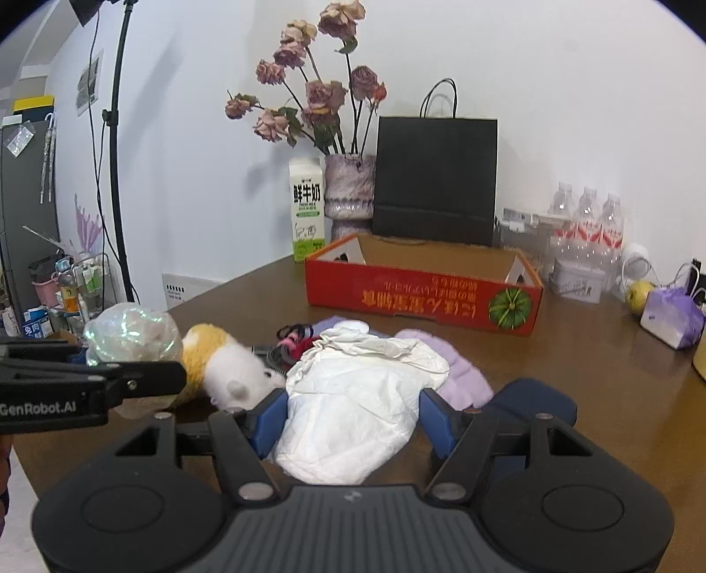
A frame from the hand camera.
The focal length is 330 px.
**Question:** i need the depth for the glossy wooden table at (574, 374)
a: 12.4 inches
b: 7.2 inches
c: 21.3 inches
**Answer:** a

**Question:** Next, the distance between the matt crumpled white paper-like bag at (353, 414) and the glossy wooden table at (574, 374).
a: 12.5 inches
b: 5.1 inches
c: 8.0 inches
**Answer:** a

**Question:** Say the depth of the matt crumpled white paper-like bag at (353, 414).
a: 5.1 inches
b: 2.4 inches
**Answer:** a

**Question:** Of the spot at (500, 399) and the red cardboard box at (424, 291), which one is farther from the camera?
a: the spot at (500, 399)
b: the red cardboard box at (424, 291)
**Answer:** b

